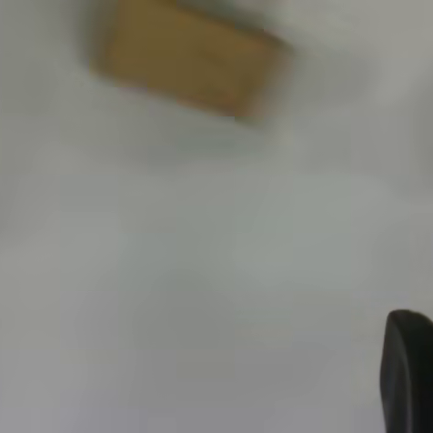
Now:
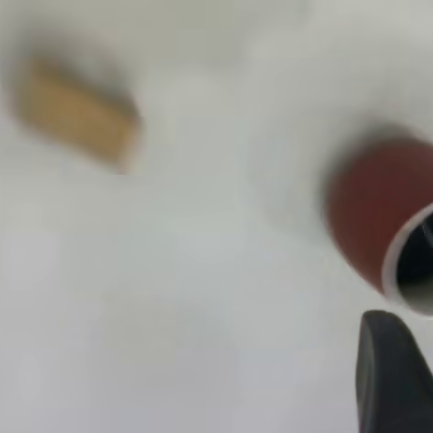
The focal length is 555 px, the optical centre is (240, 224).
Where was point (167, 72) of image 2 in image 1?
out of view
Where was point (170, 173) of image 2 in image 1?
[324, 135]
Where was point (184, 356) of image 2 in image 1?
[349, 376]
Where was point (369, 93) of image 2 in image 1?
out of view
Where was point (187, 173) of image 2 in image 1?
[347, 131]
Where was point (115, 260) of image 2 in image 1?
[256, 266]
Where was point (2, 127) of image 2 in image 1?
[95, 101]
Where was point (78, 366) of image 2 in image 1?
[220, 407]
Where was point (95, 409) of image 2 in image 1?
out of view
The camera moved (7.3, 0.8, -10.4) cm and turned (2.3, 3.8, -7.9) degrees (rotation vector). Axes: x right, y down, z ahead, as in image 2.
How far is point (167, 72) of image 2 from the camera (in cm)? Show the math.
Match in image 1: out of view, so can't triangulate
Estimated depth ≈ 33.7 cm
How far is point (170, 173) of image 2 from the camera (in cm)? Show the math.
Match in image 1: (324, 135)
Lens distortion: small
Without the rotation = (324, 135) rotated by (-2.3, -3.8, 7.9) degrees = (296, 168)
Shift in x = 296 − 170 = 126 px
Pixels from centre = 296 − 240 = 56 px
Depth = (focal length × move right − pixels from centre × move ahead) ÷ shift = (555 × 7.3 − 56 × (-10.4)) ÷ 126 = (4051.5 − (-582.4)) ÷ 126 = 4633.9 ÷ 126 = 36.8 cm
